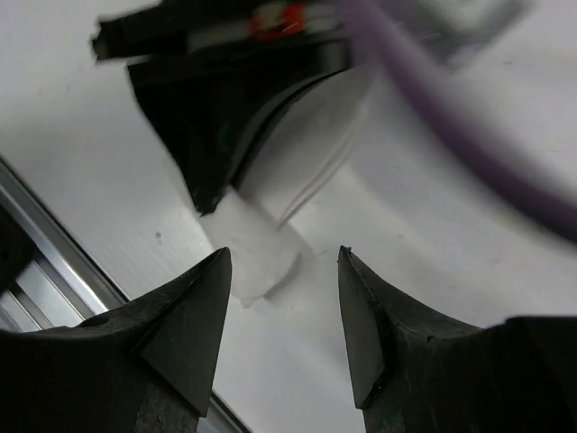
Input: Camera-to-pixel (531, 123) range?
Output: About 214 mm
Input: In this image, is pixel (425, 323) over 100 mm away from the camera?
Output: No
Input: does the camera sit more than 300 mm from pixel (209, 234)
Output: No
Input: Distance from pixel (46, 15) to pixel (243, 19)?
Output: About 247 mm
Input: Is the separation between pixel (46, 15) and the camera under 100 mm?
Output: No
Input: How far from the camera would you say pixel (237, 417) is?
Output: About 229 mm
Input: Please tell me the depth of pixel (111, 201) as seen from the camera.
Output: About 252 mm
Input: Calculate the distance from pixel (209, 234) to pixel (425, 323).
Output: About 162 mm
